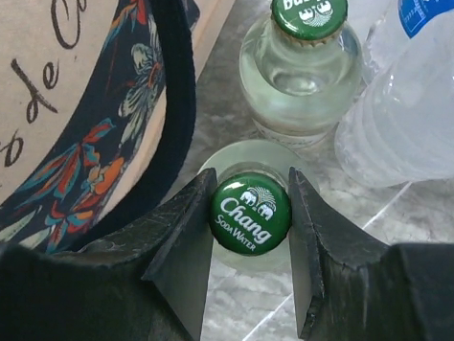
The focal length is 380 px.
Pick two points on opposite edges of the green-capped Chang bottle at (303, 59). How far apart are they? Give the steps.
Real span ≈ 5.8 cm
Opposite edges: (241, 77), (358, 44)
Span in the image = √((358 - 241)² + (77 - 44)²) = 122 px
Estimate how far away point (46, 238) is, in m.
0.19
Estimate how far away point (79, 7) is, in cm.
12.0
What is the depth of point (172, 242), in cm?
7.8
